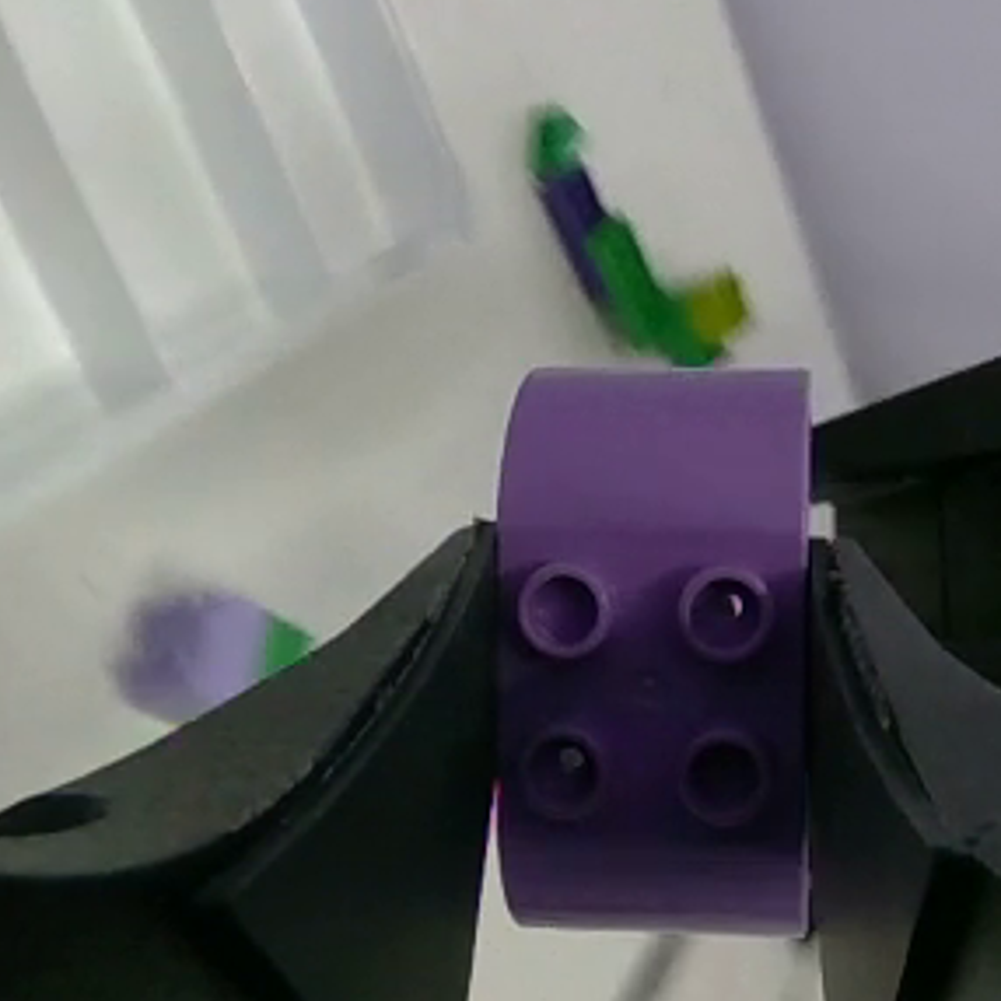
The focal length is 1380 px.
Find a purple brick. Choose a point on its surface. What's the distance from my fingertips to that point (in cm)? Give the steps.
Where the fingertips would meet: pixel (654, 557), depth ≈ 14.9 cm
Purple brick: pixel (656, 488), depth ≈ 13.6 cm
Forward = object depth - fingertip depth = 13.6 - 14.9 = -1.3 cm
Right of the fingertips ≈ 0.1 cm
Down from the fingertips ≈ -0.8 cm
Distance = sqrt(forward^2 + right^2 + down^2) = sqrt((-1.3)^2 + 0.1^2 + (-0.8)^2) = 1.5 cm
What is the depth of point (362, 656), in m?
0.104
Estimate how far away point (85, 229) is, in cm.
38.8
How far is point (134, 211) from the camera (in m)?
0.428
